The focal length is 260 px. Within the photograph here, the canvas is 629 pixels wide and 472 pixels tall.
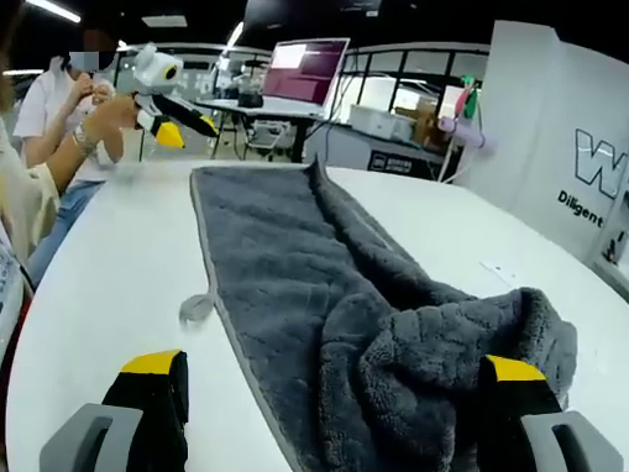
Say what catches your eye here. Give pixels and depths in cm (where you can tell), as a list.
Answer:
- lit monitor (307, 64): 68.5 cm
- table (90, 289)
- towel (412, 351): 12.4 cm

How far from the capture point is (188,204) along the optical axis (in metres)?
0.336

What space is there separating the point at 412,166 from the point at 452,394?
8.244 ft

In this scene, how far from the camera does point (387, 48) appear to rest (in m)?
4.012

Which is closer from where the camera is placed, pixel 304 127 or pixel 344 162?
pixel 304 127

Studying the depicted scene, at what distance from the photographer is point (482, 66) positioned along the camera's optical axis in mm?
2434

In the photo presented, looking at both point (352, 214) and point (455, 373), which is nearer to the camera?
point (455, 373)

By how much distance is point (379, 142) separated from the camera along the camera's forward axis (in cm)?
207.1

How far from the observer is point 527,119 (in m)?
1.657

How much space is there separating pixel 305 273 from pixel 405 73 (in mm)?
4794

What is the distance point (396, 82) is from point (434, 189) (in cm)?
429.4

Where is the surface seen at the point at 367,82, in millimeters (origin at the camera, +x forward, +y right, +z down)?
(4629, 1054, -3168)

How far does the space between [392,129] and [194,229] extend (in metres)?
2.263

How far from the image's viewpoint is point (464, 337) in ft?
0.418

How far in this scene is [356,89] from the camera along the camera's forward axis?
499.4cm

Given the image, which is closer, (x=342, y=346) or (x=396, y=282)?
(x=342, y=346)

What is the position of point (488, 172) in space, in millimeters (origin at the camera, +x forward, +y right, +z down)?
(2094, 1693, -632)

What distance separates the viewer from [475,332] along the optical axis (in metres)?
0.128
